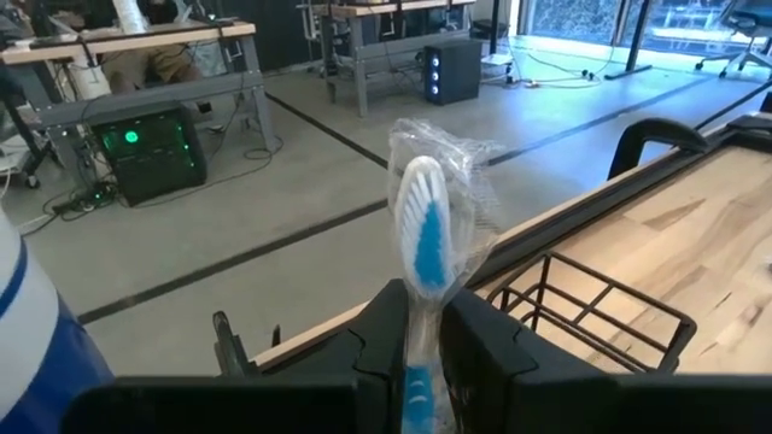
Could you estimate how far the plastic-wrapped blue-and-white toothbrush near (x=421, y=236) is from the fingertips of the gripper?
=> The distance from the fingertips to the plastic-wrapped blue-and-white toothbrush near (x=421, y=236) is 0.026 meters.
